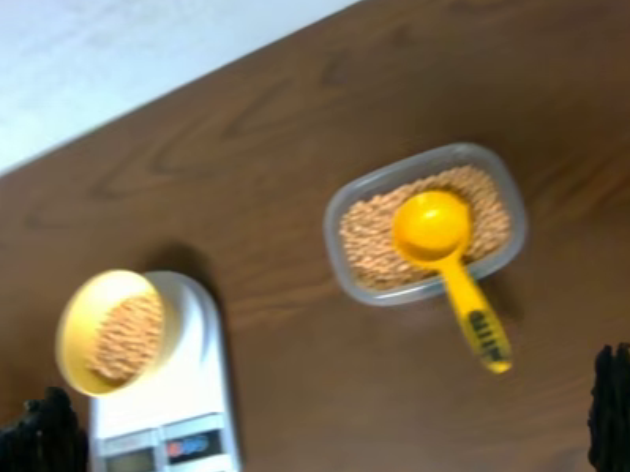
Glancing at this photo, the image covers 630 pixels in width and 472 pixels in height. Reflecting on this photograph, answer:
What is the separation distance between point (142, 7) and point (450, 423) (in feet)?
1.733

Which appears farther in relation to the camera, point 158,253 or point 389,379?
point 158,253

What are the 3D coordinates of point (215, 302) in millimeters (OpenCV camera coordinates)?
(-107, 71, 550)

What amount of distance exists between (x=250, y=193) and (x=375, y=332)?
21.7 cm

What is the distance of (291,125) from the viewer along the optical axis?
0.599 m

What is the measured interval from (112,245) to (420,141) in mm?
386

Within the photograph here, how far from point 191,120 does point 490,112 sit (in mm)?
362

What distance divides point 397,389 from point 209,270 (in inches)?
9.50

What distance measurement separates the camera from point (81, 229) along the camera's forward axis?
0.658m

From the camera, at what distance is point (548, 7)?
1.775 ft

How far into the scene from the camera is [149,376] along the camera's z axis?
1.549 ft

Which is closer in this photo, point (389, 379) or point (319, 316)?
point (389, 379)

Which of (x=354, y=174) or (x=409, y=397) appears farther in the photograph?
(x=354, y=174)

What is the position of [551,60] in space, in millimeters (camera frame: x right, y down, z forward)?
(241, -178, 518)

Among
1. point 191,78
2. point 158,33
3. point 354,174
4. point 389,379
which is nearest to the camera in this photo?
point 389,379

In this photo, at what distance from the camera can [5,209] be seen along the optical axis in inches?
28.46

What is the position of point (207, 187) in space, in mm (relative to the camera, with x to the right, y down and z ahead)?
(-127, -58, 609)

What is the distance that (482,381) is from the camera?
433mm

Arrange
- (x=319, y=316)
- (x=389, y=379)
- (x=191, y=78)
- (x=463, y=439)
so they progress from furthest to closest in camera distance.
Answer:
(x=191, y=78) → (x=319, y=316) → (x=389, y=379) → (x=463, y=439)

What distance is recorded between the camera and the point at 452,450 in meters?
0.423

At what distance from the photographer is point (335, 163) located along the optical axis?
0.561 m

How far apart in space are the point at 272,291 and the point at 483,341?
0.764 feet

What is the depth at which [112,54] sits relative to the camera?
60.8 cm
